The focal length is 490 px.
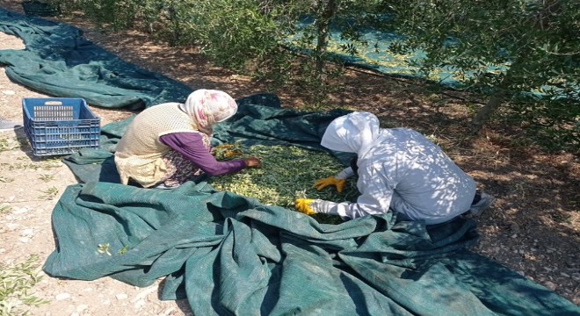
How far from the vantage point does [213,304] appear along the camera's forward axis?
304 centimetres

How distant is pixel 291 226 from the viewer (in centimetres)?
336

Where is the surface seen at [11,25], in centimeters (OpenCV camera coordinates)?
(-547, -262, 968)

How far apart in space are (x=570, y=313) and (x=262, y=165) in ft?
8.84

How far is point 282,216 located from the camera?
3.42 m

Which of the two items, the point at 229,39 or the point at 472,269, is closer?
the point at 472,269

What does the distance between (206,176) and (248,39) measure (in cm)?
185

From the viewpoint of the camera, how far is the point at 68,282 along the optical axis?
129 inches

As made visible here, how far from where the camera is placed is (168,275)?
3.36 metres

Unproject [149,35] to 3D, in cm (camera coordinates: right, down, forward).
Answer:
(-271, -237, 952)

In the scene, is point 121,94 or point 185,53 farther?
point 185,53

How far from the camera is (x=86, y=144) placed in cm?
484

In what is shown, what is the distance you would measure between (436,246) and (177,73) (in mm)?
5327

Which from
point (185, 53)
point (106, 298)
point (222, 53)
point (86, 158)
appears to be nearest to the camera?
point (106, 298)

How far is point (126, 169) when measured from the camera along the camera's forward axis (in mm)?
4109

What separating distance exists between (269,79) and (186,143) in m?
3.23

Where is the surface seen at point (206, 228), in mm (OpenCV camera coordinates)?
(-619, 527, 3668)

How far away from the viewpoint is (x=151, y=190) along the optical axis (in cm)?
394

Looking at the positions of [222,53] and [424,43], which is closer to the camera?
[424,43]

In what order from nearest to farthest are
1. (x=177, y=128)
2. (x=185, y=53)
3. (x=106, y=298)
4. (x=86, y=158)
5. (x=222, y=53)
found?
(x=106, y=298) → (x=177, y=128) → (x=86, y=158) → (x=222, y=53) → (x=185, y=53)

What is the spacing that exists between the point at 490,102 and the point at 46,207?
4333 mm

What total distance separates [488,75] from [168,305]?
3.34 meters

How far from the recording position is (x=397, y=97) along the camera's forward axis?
6.61 meters
